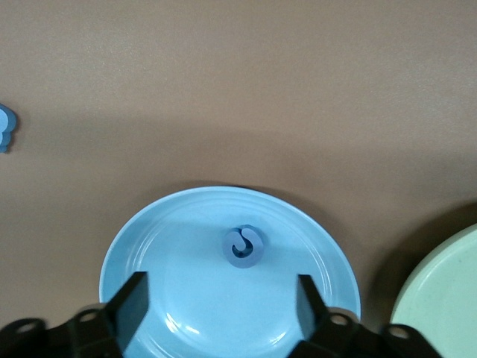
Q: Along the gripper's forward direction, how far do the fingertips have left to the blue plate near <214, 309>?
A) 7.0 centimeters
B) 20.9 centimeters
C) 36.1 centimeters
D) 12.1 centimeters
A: A
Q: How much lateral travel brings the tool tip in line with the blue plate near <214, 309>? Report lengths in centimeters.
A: left 1.2 centimeters
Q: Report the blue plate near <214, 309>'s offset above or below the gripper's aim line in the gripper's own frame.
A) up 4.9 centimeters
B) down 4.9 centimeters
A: B
